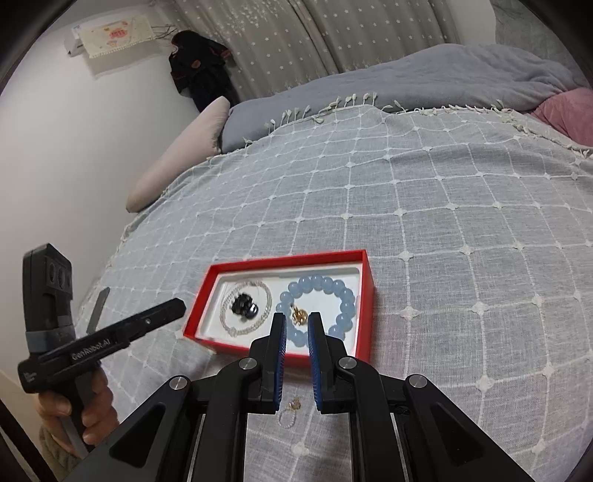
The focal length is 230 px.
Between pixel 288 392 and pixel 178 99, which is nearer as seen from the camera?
pixel 288 392

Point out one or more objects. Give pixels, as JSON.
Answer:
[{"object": "beaded hoop earring", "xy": [291, 409]}]

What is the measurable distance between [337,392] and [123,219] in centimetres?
177.5

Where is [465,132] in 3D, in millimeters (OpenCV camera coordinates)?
(337, -259, 313)

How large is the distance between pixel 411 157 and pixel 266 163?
36.3 centimetres

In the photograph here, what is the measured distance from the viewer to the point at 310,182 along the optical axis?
39.7 cm

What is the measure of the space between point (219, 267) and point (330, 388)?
218mm

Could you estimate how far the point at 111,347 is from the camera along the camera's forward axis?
0.10m

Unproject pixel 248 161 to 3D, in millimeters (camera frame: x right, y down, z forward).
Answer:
(-149, -301, 631)

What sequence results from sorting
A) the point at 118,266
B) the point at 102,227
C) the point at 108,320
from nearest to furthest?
1. the point at 108,320
2. the point at 118,266
3. the point at 102,227

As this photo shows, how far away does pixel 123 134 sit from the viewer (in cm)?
117.7

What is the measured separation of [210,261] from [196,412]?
33.3 cm

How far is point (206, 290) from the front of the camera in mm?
249

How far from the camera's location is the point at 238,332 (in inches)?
8.39

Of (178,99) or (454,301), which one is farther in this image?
(178,99)

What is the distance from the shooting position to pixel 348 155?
0.42 metres

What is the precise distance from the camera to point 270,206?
15.67 inches

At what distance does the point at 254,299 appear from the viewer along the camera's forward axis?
231 mm
